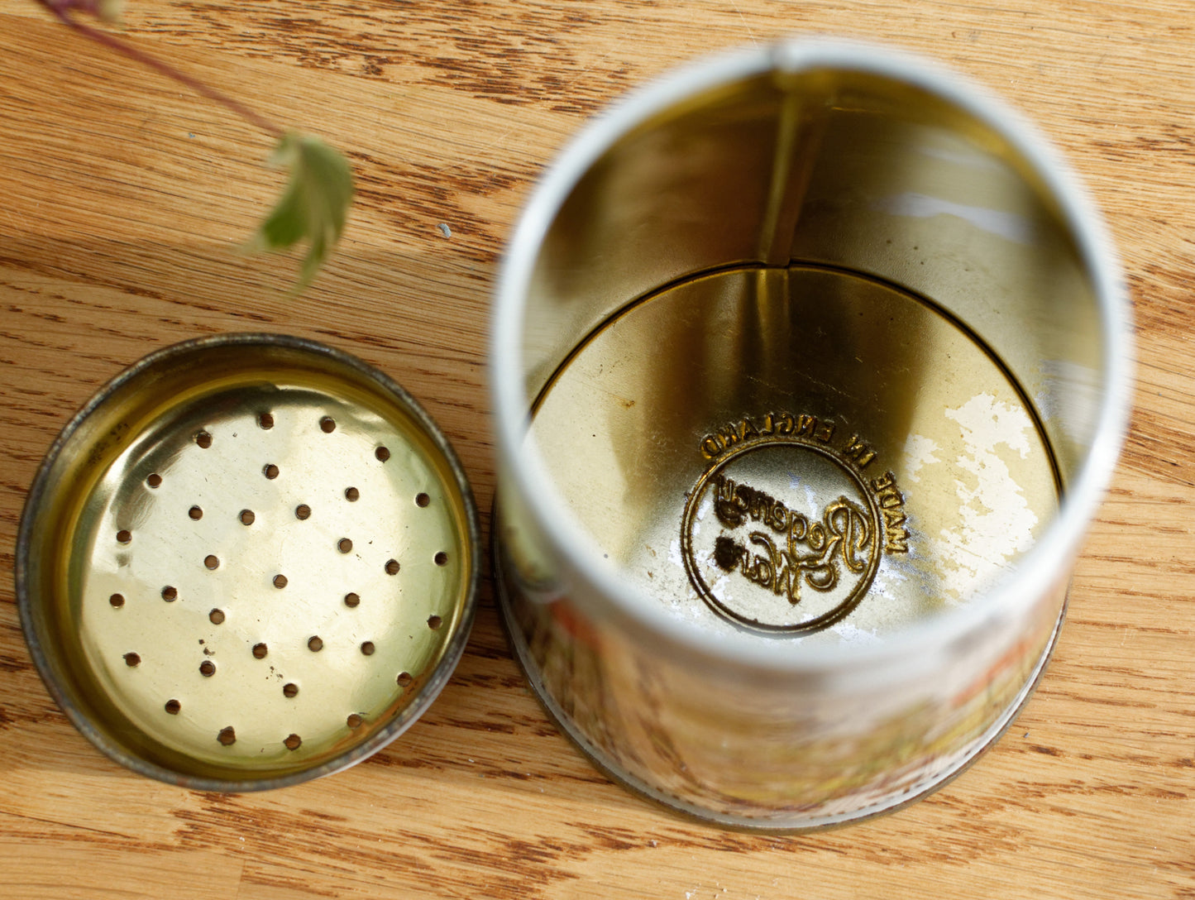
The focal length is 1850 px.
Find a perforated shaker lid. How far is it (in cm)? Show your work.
Location: (246, 564)
Endpoints: (53, 690), (443, 438)
Span in the image = √((443 − 53)² + (690 − 438)²) = 464 px
Physical span ≈ 6.3 cm
Depth = focal length × physical span / span in the image = 1850 × 6.3 / 464 = 25.1 cm
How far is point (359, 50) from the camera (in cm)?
26.4
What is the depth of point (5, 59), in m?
0.266
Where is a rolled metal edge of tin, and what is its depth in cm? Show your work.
Location: (796, 62)
Endpoints: (494, 392), (1130, 316)
Span in the image = √((1130 − 494)² + (392 − 316)²) = 641 px
Physical span ≈ 6.7 cm
Depth = focal length × physical span / span in the image = 1850 × 6.7 / 641 = 19.3 cm
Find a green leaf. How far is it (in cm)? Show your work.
Location: (308, 202)
Endpoints: (295, 292), (317, 137)
Span in the image = √((317 − 295)² + (292 − 137)²) = 157 px
Physical span ≈ 1.8 cm
Depth = focal length × physical span / span in the image = 1850 × 1.8 / 157 = 21.2 cm
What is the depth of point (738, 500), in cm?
26.6
